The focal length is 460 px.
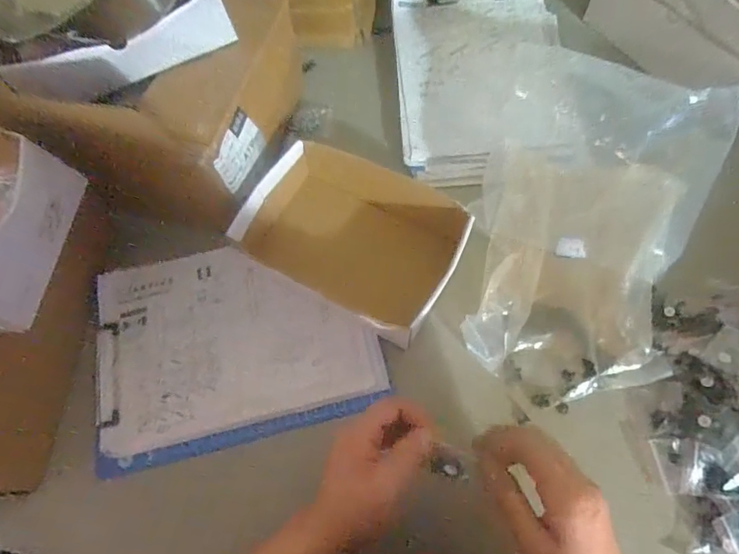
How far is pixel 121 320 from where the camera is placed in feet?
1.742

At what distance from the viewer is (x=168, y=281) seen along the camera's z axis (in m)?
0.548

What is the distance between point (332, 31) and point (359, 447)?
0.571m

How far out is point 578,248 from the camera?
0.485 metres

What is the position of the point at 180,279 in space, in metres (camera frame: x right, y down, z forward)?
(-0.223, 0.003, 0.548)

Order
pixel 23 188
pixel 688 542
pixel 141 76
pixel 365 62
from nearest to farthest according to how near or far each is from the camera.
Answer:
pixel 23 188, pixel 688 542, pixel 141 76, pixel 365 62

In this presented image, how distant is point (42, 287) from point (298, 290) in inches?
9.44

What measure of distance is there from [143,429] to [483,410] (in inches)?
13.77

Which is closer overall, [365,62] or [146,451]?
[146,451]

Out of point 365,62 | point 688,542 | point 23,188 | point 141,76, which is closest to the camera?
point 23,188

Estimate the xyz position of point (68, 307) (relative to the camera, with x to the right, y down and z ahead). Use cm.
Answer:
(-33.1, 3.3, 50.9)

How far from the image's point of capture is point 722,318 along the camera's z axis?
0.483m

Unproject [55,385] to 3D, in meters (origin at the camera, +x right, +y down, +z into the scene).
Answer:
(-0.339, 0.117, 0.500)

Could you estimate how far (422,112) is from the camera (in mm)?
613

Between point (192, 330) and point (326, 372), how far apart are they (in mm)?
162

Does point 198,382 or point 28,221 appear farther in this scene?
point 198,382

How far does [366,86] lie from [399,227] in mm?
274

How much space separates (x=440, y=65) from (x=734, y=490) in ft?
1.912

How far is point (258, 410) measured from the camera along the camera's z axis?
0.485 meters

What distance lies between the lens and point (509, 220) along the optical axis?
1.686ft

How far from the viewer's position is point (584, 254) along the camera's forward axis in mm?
476

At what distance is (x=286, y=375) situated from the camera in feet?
1.628

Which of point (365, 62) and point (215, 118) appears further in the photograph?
point (365, 62)
